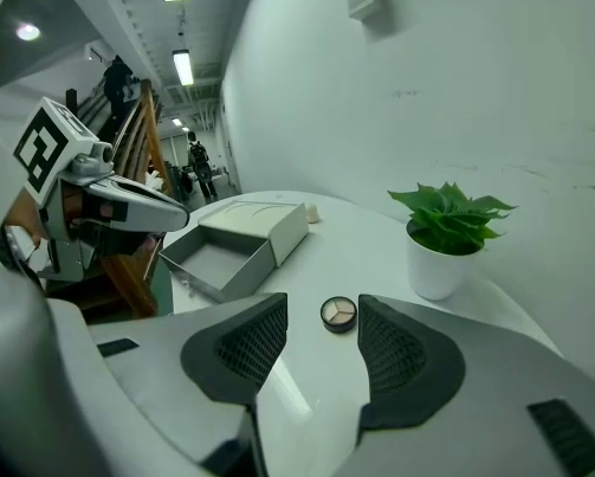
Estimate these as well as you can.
<question>How far off is the compact at (337,315) from the spot at pixel (395,252)? A rough figure will do.</question>
<answer>about 19 cm</answer>
<question>depth from camera for the spot at pixel (228,207)
A rough figure will do.</question>
<answer>about 50 cm</answer>
<question>So is the spot at pixel (254,129) further from the camera than 65 cm, would you say?</question>
<answer>yep</answer>
<question>Say whether the compact at (337,315) is located less than 30 cm from the camera that shot this.</question>
<answer>yep</answer>
<question>What depth would a depth sensor at the camera report for the spot at pixel (403,272)? A rough figure will do.</question>
<answer>about 28 cm</answer>
<question>How far off is the spot at pixel (231,294) from whoever took this picture? A rough figure will do.</question>
<answer>about 26 cm</answer>
